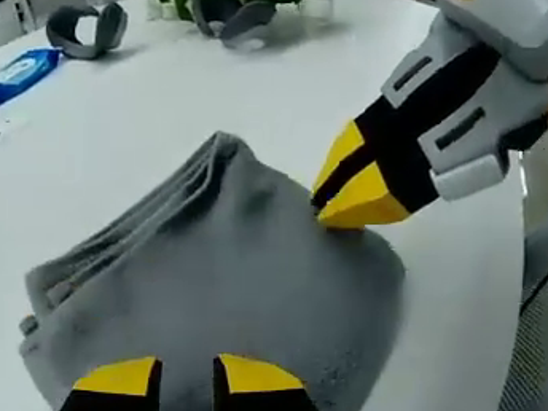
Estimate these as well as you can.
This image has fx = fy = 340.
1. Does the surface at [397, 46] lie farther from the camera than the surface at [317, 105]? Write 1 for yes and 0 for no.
1
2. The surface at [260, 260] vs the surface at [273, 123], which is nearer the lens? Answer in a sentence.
Between the surface at [260, 260] and the surface at [273, 123], the one more in the foreground is the surface at [260, 260].
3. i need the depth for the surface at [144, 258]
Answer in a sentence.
The estimated depth of the surface at [144, 258] from the camera is 20.0 centimetres.
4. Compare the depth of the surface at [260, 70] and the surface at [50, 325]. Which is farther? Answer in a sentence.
Of the surface at [260, 70] and the surface at [50, 325], the more remote from the camera is the surface at [260, 70].
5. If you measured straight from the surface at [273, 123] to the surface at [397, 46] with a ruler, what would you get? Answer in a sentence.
The direct distance between the surface at [273, 123] and the surface at [397, 46] works out to 46.3 centimetres.
